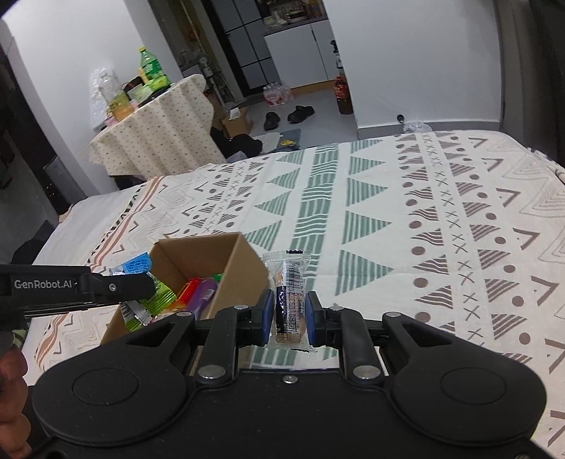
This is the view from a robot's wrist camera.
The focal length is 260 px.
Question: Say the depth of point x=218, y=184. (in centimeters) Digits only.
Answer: 64.3

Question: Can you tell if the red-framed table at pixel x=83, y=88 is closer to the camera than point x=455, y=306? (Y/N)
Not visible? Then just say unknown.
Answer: unknown

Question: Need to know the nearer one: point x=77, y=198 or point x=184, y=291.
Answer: point x=184, y=291

